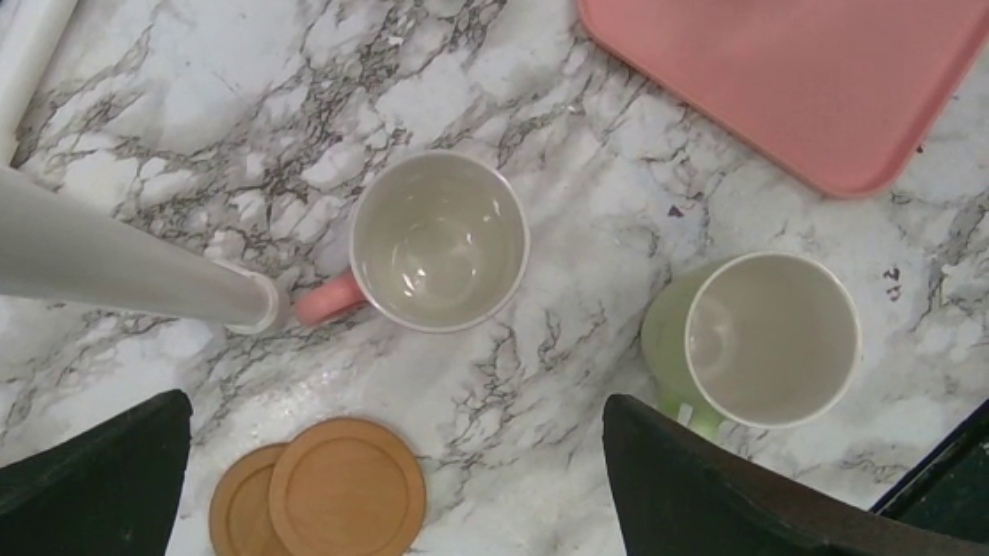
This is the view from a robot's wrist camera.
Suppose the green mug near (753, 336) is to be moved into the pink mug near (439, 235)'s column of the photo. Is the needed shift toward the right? No
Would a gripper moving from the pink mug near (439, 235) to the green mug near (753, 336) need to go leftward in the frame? No
